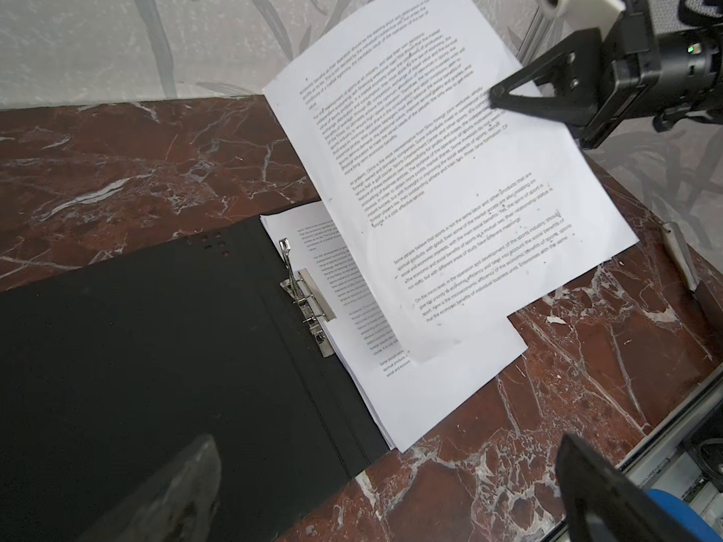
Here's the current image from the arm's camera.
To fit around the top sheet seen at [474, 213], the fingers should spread 17.7cm.
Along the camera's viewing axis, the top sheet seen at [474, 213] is 28.8cm out.
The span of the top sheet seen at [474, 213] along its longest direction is 29.0cm.
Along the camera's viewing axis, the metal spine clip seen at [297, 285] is 39.9cm out.
